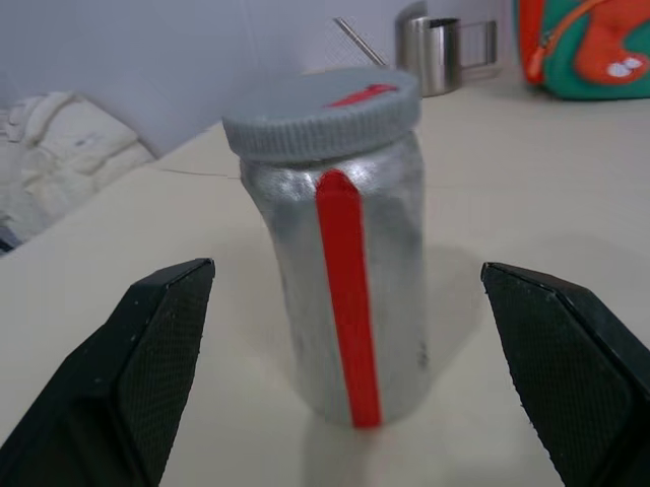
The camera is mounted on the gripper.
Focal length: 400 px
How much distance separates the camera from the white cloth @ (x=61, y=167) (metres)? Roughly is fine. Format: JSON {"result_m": 0.89}
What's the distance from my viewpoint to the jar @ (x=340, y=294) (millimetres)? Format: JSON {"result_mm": 118}
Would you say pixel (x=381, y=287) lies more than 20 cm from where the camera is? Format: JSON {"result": false}
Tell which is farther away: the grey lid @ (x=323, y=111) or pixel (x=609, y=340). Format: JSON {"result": "grey lid @ (x=323, y=111)"}
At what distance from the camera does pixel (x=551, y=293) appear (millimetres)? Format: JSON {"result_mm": 74}
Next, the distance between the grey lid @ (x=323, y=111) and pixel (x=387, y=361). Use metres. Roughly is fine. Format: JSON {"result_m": 0.09}
